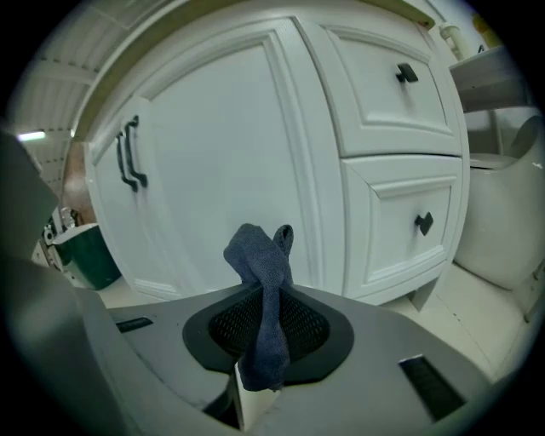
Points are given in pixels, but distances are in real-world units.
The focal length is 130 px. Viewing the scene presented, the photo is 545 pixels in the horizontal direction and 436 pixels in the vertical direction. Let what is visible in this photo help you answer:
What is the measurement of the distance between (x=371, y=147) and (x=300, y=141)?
3.36 inches

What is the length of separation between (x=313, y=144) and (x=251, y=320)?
0.174 metres

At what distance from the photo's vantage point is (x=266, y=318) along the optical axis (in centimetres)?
9.4

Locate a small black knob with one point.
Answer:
[408,75]

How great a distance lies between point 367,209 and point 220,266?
226 millimetres

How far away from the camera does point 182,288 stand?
22.6cm

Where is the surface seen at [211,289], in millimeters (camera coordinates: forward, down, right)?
(213, 138, -115)

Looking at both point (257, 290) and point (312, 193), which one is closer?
point (257, 290)

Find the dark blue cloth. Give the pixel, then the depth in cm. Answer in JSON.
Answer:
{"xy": [265, 281], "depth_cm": 9.8}

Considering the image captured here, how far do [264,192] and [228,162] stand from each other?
55 mm

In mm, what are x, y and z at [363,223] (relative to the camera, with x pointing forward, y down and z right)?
(146, 9, 118)

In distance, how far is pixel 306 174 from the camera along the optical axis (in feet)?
0.445

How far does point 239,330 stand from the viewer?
0.223 feet

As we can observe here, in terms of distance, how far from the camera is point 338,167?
12.9 cm

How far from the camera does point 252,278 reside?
0.334 ft

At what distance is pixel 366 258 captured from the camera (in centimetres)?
16.2

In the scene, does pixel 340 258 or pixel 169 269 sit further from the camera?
pixel 169 269

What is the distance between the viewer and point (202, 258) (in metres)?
0.190

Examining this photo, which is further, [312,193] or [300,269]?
[300,269]
